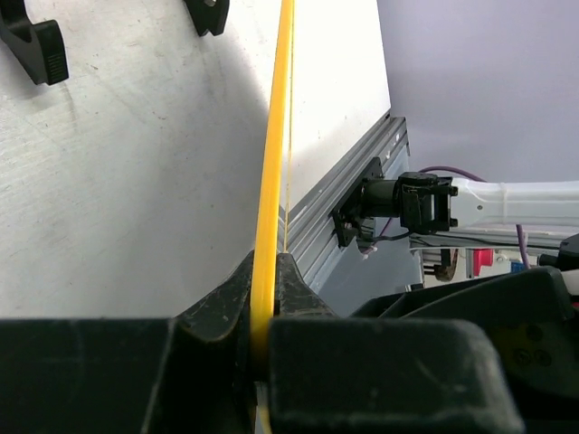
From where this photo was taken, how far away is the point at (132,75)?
~25.3 cm.
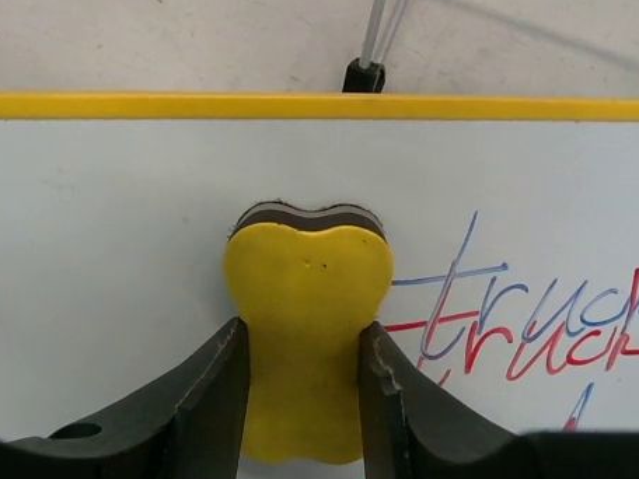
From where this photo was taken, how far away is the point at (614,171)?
~15.5 cm.
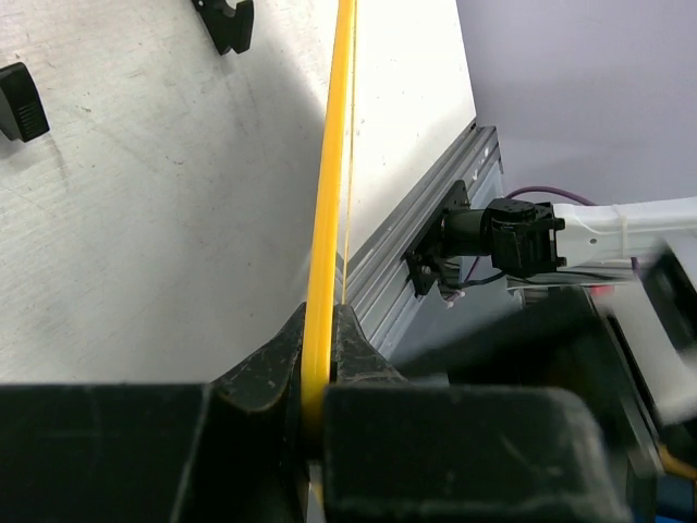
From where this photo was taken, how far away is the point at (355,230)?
~42.5 cm.
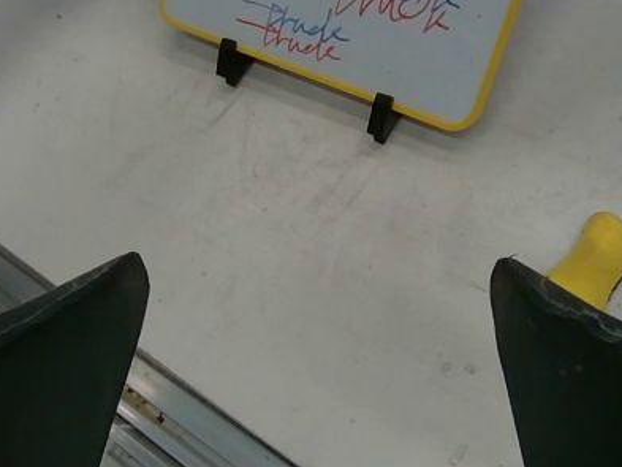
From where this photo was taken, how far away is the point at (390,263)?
~43.2 cm.
